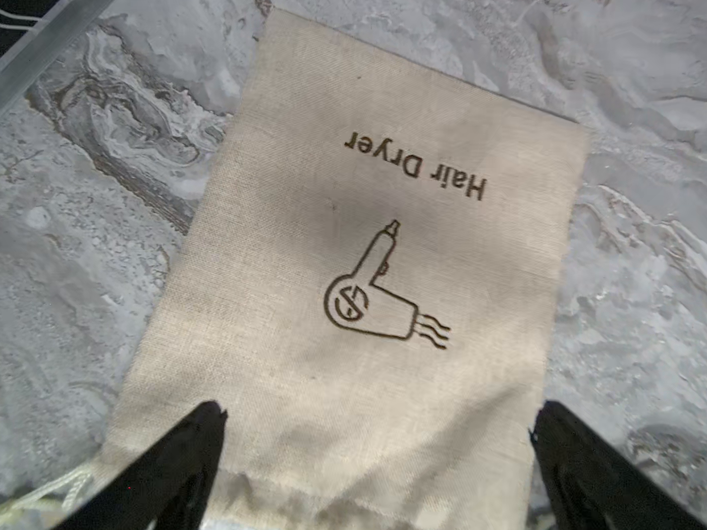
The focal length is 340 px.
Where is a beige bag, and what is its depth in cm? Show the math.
Pixel: (354, 313)
Opposite edges: (186, 240), (542, 379)
Size in pixels = sqrt((542 - 186)**2 + (379 - 240)**2) = 382 px
Real size ~ 21.5 cm
Distance from the camera = focal length * real size / size in pixels = 340 * 21.5 / 382 = 19.1 cm
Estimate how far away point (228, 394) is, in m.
0.173
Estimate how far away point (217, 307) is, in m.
0.179
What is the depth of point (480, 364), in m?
0.195
